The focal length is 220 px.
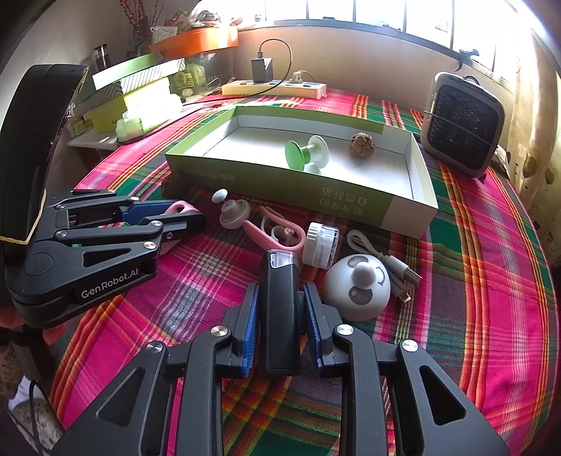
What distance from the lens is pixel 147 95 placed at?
1.192ft

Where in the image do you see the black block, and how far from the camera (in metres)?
(280, 309), 0.098 metres

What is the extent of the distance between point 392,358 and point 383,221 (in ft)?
0.36

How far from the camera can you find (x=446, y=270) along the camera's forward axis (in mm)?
129

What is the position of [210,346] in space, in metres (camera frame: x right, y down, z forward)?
(-0.025, 0.040, 0.068)

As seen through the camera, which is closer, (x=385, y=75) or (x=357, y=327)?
(x=357, y=327)

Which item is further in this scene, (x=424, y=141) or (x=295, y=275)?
(x=424, y=141)

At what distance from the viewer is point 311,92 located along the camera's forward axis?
1.247 ft

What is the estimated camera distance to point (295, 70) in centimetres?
51.0

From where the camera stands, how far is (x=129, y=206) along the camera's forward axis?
0.13 meters

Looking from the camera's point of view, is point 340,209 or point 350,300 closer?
point 350,300

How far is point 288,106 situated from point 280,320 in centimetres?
37.2

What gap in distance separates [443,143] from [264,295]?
0.30 meters

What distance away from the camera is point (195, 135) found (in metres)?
0.21

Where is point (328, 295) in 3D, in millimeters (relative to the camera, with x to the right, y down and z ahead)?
(28, 34, 116)

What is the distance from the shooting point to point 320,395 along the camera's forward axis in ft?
0.29

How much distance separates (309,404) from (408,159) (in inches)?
10.10

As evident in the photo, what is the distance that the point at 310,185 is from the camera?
15.0 centimetres
